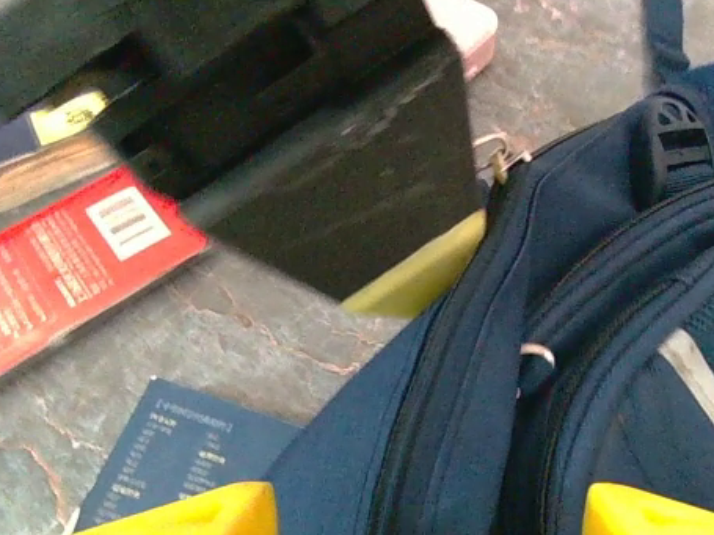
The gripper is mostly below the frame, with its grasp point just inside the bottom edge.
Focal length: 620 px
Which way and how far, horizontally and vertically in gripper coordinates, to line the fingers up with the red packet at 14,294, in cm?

Go 19.7 centimeters to the left and 5.8 centimeters down.

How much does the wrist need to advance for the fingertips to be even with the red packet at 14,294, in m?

0.186 meters in the pointing direction.

